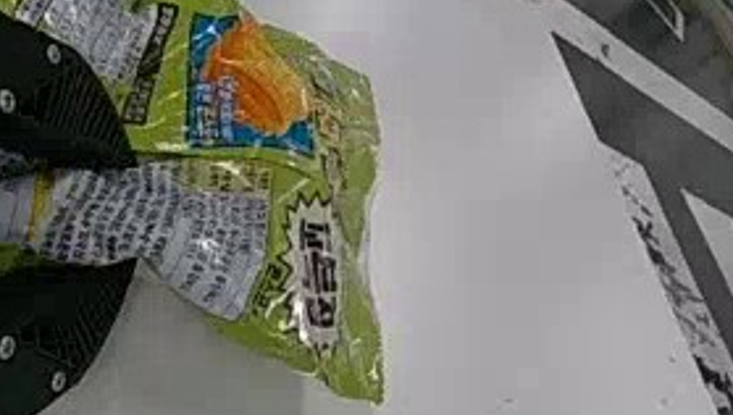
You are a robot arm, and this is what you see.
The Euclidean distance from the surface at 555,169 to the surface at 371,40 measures 178 millimeters.
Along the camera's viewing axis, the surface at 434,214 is 333 millimeters out.
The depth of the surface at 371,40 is 398 millimeters.
